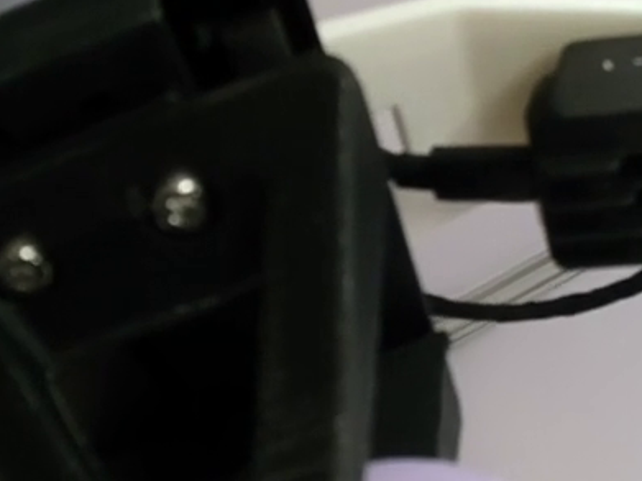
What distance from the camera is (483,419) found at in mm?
875

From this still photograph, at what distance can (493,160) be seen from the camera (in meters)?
0.134

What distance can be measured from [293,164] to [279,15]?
1.07 inches

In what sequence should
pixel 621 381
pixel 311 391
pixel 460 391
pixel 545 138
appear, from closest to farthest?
pixel 311 391, pixel 545 138, pixel 621 381, pixel 460 391

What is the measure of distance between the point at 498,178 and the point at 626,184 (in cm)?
2.1

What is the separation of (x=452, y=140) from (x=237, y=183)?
0.057 metres

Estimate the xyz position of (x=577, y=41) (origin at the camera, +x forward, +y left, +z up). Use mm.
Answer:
(130, -41, 32)

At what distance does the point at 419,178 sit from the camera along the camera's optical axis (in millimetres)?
141

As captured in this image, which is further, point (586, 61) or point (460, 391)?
point (460, 391)

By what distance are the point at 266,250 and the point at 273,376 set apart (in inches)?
0.62

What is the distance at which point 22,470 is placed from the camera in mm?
91

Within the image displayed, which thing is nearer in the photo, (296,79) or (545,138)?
(296,79)

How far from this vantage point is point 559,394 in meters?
0.829

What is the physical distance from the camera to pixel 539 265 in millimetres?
906

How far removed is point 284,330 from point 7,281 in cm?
3.6

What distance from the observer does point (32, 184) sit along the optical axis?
10.1cm

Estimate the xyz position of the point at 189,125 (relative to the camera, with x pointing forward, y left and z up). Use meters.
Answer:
(0.100, 0.016, 0.014)

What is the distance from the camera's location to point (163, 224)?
0.101 metres

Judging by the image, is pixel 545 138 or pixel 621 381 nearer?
pixel 545 138

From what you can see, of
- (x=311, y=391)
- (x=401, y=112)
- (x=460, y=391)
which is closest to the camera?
(x=311, y=391)

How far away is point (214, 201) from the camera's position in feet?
0.331

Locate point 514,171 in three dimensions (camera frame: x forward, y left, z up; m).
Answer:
(0.132, -0.031, 0.011)

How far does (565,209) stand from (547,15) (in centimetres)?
3.2
